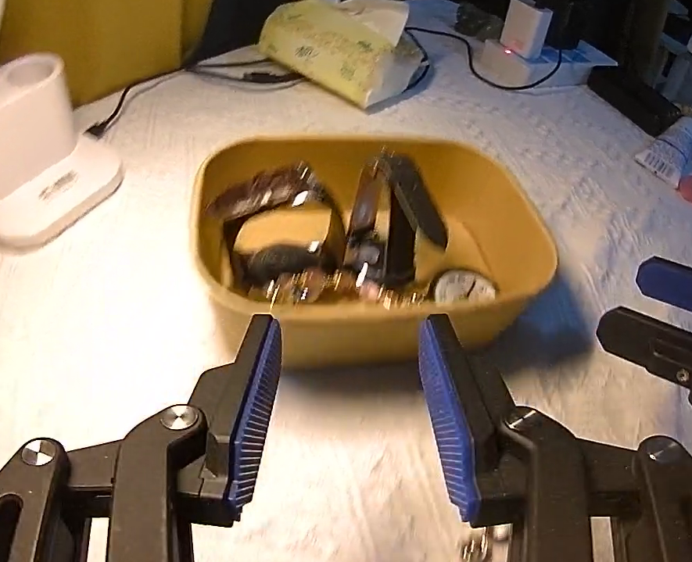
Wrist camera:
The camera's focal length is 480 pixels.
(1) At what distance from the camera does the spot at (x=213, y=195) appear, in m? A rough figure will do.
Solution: Depth: 0.22 meters.
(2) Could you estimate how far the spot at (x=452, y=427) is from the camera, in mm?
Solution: Approximately 86 millimeters.
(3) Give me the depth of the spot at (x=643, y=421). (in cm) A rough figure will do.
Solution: The spot at (x=643, y=421) sits about 22 centimeters away.
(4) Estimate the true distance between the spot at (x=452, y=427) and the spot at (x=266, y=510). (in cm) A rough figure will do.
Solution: 12 centimeters or so.
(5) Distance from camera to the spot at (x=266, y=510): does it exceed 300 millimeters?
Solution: nope
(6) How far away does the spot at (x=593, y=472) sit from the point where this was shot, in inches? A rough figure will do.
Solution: Around 3 inches.
